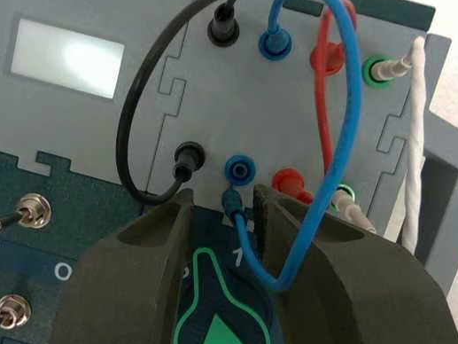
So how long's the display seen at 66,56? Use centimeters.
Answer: About 4.9 cm, I think.
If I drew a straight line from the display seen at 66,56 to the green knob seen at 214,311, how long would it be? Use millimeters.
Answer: They're about 127 mm apart.
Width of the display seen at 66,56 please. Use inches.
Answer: roughly 1.0 in
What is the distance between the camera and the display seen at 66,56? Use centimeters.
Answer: It's roughly 16.6 cm from the lens.
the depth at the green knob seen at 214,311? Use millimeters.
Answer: Its depth is about 156 mm.
